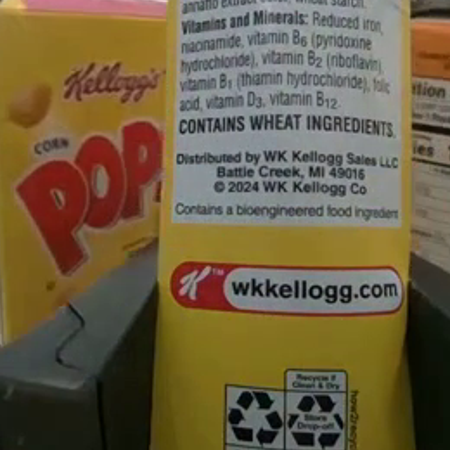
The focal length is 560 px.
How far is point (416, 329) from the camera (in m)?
0.08
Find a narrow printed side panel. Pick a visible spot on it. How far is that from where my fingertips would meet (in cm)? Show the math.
Where the fingertips would meet: pixel (277, 263), depth: about 11.0 cm
Narrow printed side panel: pixel (288, 282), depth: about 7.6 cm
Forward = object depth - fingertip depth = 7.6 - 11.0 = -3.4 cm
Right of the fingertips: about -0.2 cm
Down from the fingertips: about -0.3 cm
Distance = sqrt(forward^2 + right^2 + down^2) = sqrt((-3.4)^2 + (-0.2)^2 + (-0.3)^2) = 3.4 cm
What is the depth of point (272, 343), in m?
0.07
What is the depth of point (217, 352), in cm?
7.6
